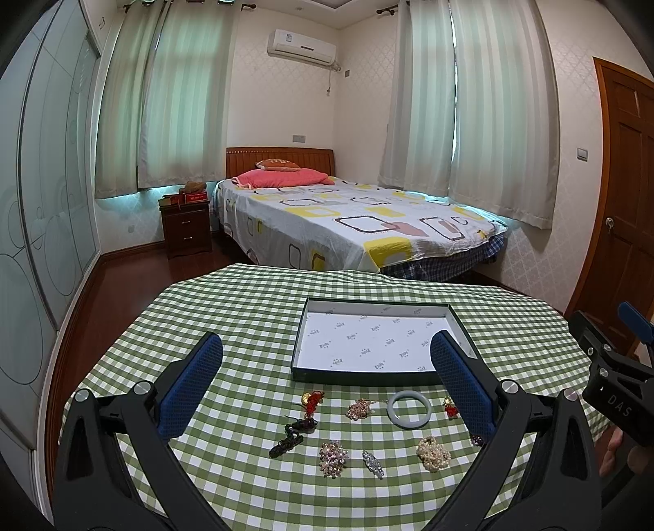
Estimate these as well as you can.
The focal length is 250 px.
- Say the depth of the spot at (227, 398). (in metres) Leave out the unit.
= 0.324
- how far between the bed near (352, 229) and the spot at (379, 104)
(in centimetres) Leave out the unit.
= 212.9
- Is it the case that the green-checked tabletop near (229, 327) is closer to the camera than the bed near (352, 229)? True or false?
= true
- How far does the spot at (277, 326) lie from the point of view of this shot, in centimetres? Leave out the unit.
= 50.4
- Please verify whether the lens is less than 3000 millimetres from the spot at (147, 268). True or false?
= true
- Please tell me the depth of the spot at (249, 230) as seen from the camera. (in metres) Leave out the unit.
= 1.564
